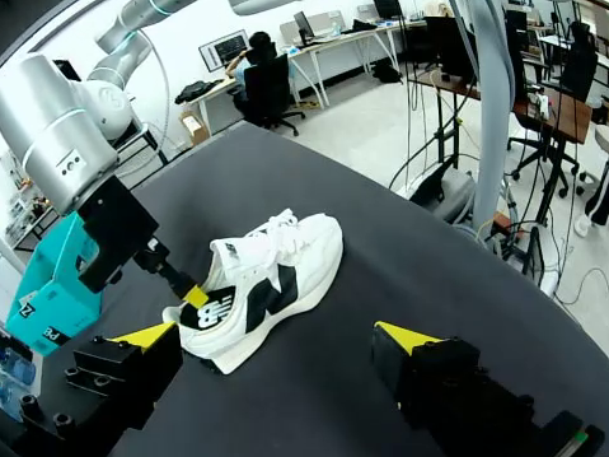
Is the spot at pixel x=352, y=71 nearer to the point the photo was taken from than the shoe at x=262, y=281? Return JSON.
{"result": false}
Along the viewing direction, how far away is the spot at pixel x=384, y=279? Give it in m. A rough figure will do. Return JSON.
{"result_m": 0.4}
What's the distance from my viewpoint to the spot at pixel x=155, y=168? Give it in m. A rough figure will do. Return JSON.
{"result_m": 3.0}
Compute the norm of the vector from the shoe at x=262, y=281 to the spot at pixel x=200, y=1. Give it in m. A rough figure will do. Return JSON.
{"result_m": 3.4}
